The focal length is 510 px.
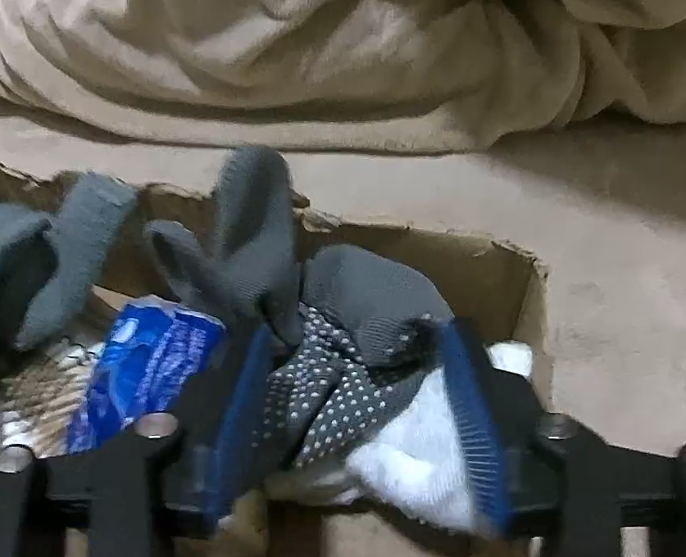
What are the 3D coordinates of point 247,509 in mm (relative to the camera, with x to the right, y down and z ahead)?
(-26, 66, 130)

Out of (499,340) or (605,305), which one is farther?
(605,305)

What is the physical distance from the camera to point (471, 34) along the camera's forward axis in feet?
0.890

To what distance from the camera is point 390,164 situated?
0.962ft

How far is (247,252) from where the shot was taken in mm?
142

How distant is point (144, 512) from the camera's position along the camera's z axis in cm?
6.3

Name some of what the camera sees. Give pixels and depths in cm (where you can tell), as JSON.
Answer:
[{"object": "cardboard box", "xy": [518, 308]}, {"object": "grey dotted sock", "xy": [338, 374], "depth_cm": 13.8}]

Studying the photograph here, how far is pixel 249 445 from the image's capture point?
0.092 metres

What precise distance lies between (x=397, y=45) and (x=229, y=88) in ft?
0.360

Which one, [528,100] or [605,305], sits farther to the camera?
[528,100]

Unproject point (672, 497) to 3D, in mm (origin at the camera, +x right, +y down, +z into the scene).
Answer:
(54, 39, 66)

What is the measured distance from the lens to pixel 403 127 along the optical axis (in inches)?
11.68

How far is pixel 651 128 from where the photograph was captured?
0.290 m

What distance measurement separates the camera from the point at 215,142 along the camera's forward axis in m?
0.318

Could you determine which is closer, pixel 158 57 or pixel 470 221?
pixel 470 221

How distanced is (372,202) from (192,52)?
15.3 centimetres

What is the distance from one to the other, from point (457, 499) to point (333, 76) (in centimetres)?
24.6

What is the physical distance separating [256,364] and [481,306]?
9.1 centimetres
